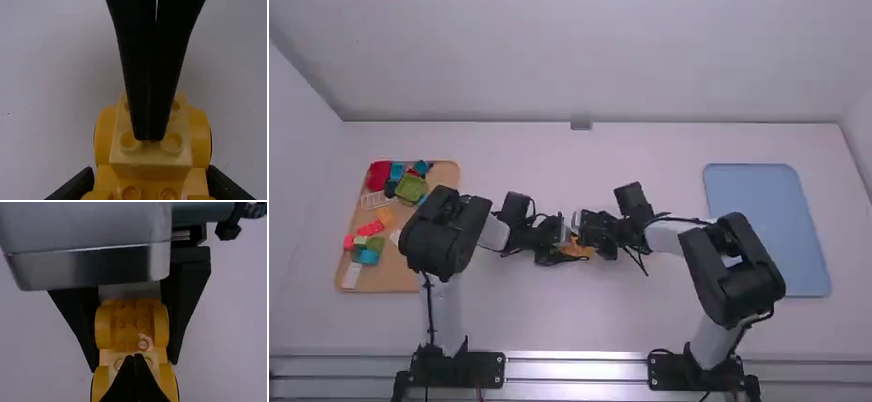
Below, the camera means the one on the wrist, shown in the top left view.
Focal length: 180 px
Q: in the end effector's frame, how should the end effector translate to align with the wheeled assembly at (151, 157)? 1 millimetre right and 28 millimetres up
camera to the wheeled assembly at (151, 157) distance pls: 66 millimetres
